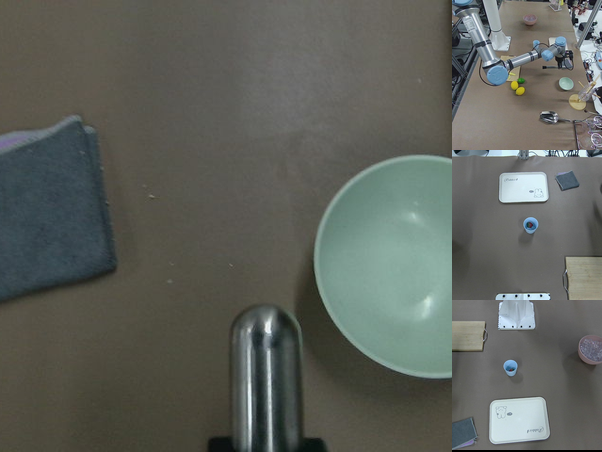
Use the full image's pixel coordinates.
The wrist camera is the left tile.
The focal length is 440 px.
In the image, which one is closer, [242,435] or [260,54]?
[242,435]

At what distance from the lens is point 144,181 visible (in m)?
0.34

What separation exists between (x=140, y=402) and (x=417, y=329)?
0.650 ft

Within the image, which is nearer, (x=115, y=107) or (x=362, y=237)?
(x=362, y=237)

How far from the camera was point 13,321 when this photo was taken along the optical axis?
0.32 meters

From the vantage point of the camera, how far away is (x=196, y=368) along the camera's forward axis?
1.014 ft

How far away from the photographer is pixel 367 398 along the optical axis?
298 mm

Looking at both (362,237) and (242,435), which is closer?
(242,435)

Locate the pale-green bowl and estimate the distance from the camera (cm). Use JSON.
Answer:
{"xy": [420, 267], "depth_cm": 30.7}

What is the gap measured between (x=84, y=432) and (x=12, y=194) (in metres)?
0.18

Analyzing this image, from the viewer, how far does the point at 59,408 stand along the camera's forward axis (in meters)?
0.31

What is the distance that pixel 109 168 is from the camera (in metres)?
0.34

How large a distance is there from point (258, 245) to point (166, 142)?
0.11 m

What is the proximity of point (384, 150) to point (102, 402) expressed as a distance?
27.7cm

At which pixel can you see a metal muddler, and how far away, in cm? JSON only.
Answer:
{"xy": [265, 377], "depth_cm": 13.6}

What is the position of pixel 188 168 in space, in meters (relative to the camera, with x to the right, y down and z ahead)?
(-0.029, -0.044, 0.336)

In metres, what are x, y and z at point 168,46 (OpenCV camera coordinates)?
(-0.047, -0.147, 0.358)

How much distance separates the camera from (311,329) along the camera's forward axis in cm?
30.9

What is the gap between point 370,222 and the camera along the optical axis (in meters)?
0.30
